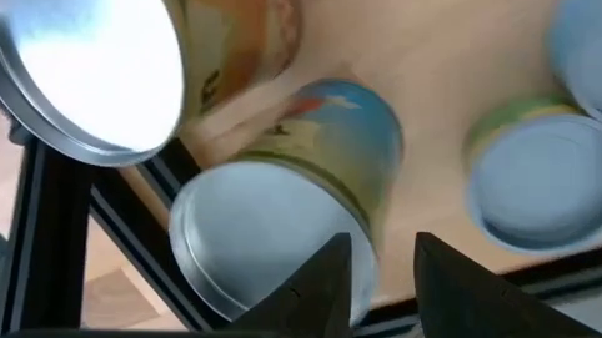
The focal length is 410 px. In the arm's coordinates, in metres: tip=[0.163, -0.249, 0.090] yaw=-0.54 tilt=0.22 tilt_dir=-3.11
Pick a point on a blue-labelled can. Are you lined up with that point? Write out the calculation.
Blue-labelled can: pixel (277, 223)
Spot straight below the gripper: (384, 224)
Gap right in the image ≈ -0.029 m
Gap up in the image ≈ 0.004 m
Image right, in the arm's axes = (cos(yaw), sin(yaw)) = (cos(-0.54), sin(-0.54)) = (0.858, -0.514)
Image up, in the arm's axes = (-sin(yaw), cos(yaw)) = (0.514, 0.858)
Move = gap right × image right + gap up × image up = -0.029 × (0.858, -0.514) + 0.004 × (0.514, 0.858) = (-0.023, 0.018) m
Target = tip + move = (0.163, -0.249) + (-0.023, 0.018) = (0.140, -0.231) m
Length of the move = √((-0.023)² + 0.018²) = 0.029 m
Lined up (within 0.02 m)? 0.029 ≥ 0.02, so no
